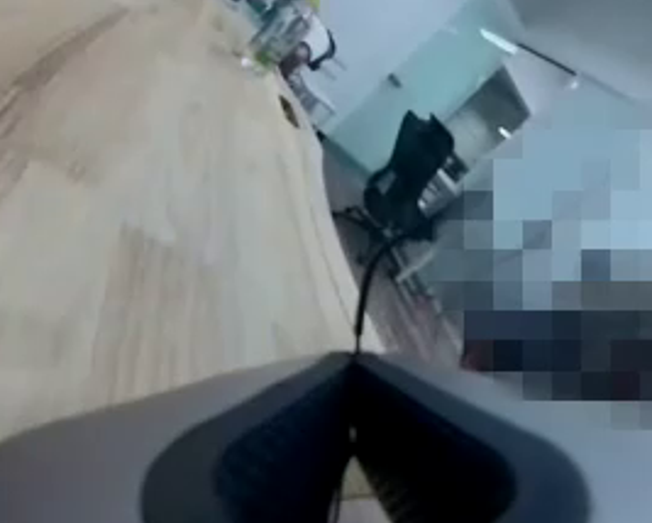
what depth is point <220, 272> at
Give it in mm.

I'd estimate 221 mm.

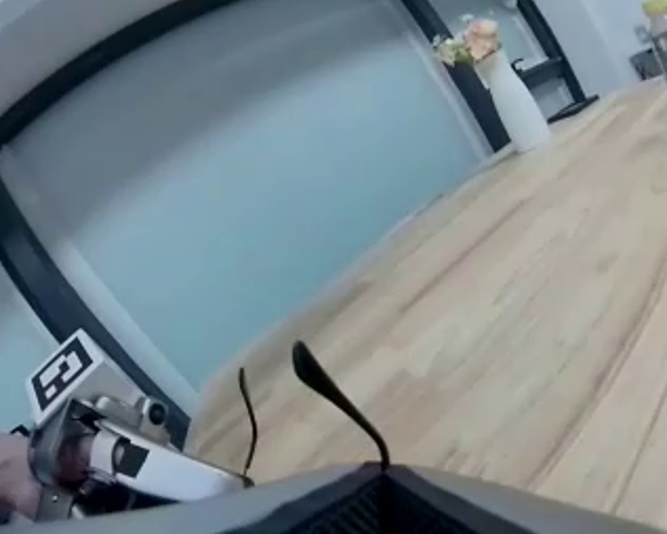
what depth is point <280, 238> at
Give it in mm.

I'd estimate 1165 mm.

